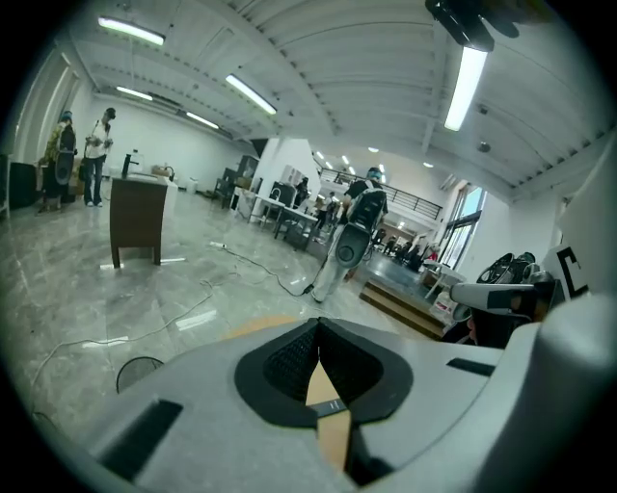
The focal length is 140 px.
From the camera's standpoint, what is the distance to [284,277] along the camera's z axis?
1.84m

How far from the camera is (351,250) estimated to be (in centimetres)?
144.8

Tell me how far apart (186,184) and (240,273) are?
5290 millimetres

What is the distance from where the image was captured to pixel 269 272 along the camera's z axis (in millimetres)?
1806

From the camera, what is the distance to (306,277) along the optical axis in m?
2.07

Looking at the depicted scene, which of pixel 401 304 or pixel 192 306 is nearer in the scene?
pixel 192 306

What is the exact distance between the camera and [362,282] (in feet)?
8.90

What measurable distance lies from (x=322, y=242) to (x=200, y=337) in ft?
9.13

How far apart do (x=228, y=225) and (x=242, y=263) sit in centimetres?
153.1

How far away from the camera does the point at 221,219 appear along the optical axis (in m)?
2.98

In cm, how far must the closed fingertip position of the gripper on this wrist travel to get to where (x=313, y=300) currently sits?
160.0

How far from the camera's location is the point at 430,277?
128.77 inches

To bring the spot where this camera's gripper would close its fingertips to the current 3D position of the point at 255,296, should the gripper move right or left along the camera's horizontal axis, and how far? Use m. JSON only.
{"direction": "left", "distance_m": 0.563}

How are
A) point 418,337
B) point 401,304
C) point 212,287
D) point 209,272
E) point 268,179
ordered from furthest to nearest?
point 268,179 > point 401,304 > point 418,337 > point 209,272 > point 212,287

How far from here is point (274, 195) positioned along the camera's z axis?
3669mm

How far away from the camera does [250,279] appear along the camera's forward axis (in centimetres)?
148.2

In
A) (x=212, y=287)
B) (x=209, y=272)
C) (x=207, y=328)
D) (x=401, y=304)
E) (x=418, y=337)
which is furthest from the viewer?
(x=401, y=304)

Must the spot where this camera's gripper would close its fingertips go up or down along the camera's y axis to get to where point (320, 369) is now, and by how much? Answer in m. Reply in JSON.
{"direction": "down", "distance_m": 0.381}

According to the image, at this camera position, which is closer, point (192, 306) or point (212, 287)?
point (192, 306)

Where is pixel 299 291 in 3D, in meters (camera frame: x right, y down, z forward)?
(-0.182, 0.532, 1.679)

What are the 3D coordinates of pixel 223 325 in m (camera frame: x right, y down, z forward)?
(-0.632, 0.550, 0.838)

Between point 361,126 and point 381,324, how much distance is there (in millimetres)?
3400

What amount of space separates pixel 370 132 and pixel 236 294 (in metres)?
3.46

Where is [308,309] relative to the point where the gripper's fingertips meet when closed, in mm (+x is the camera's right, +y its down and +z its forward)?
(-67, 597, 1319)

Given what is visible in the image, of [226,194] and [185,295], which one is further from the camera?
[226,194]

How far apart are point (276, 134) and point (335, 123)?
6.280 ft

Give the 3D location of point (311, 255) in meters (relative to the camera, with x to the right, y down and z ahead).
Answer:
(-0.062, 0.201, 3.181)
